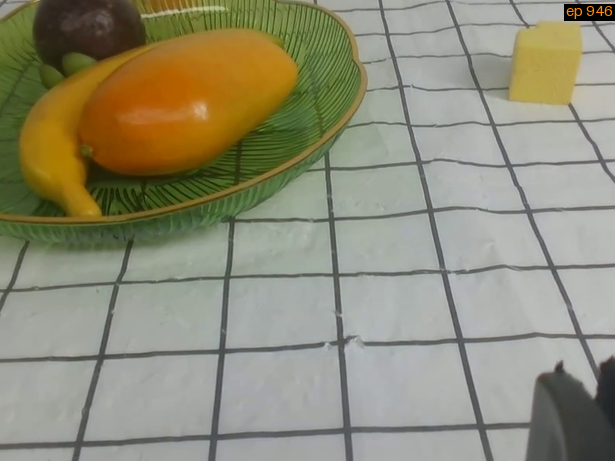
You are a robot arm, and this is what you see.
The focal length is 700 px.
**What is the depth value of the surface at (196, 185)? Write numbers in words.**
thirty-six centimetres

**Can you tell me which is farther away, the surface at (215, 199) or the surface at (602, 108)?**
the surface at (602, 108)

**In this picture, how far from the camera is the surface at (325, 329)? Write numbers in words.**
twenty-nine centimetres

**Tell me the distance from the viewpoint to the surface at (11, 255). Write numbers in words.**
thirty-three centimetres

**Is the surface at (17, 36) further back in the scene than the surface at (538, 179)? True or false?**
true

